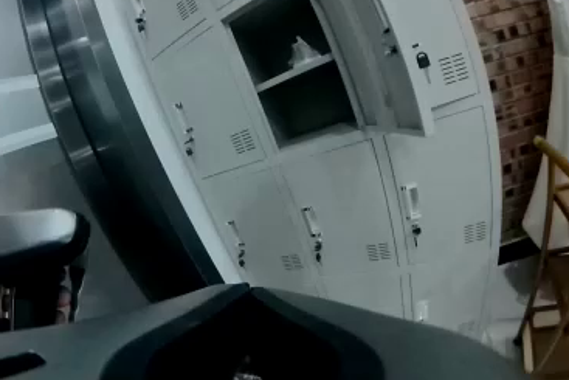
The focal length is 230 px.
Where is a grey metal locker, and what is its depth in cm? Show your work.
Pixel: (193, 79)
Edge pixels: (185, 43), (226, 169)
Span in pixels = sqrt((226 - 185)^2 + (169 - 43)^2) = 133 px
Real span ≈ 42.6 cm
Depth = focal length * real span / span in pixels = 230 * 42.6 / 133 = 73.7 cm
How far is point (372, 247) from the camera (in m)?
0.662
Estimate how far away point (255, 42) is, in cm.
88.2
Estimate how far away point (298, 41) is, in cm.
63.3
